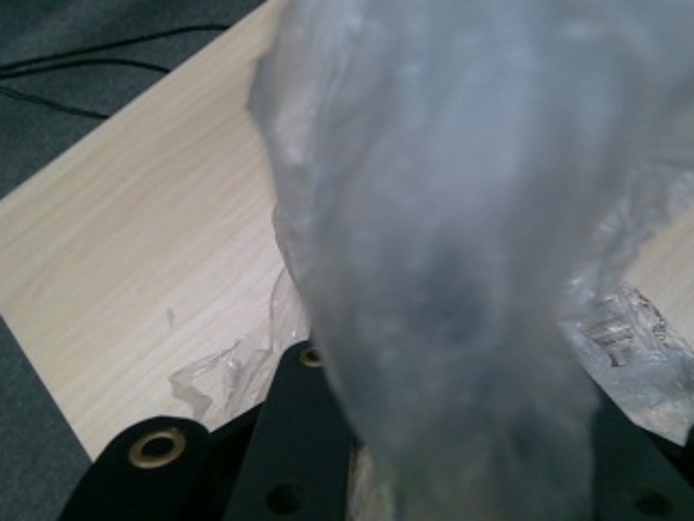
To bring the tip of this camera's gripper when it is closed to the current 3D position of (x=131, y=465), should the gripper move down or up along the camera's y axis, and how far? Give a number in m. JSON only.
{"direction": "down", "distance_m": 0.018}

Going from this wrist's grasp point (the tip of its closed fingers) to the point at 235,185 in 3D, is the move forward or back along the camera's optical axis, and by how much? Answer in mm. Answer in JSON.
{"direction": "forward", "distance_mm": 326}

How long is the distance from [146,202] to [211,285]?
111 mm

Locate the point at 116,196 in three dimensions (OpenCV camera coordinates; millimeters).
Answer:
(-219, -61, 452)

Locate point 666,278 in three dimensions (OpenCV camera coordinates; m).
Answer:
(0.252, 0.014, 0.361)

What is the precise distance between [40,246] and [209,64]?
0.245m

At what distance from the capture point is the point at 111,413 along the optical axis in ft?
1.240

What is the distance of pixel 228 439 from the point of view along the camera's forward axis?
0.228ft

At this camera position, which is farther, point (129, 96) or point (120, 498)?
point (129, 96)

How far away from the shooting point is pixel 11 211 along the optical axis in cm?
46.2

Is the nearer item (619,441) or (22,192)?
(619,441)

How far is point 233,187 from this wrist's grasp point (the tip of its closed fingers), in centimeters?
35.4

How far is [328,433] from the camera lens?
64 millimetres

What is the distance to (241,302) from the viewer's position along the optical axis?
0.397 meters

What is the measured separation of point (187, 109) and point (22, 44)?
4.531ft

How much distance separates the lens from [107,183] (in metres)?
0.459

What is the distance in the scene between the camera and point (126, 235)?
435 mm

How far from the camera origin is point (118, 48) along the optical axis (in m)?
1.408

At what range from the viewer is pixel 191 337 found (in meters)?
0.392

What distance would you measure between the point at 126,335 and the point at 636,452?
0.409 meters

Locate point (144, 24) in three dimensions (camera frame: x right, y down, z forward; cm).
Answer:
(-61.0, -71.0, 142.8)

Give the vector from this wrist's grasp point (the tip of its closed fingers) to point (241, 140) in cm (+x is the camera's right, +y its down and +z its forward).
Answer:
(-11.4, -12.4, 34.4)

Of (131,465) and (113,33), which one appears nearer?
(131,465)

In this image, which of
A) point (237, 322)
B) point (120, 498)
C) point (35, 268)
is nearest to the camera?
point (120, 498)

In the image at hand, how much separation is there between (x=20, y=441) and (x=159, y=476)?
4.093 feet

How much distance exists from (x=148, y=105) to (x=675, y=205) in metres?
0.496

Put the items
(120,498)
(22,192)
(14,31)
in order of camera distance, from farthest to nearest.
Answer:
(14,31)
(22,192)
(120,498)
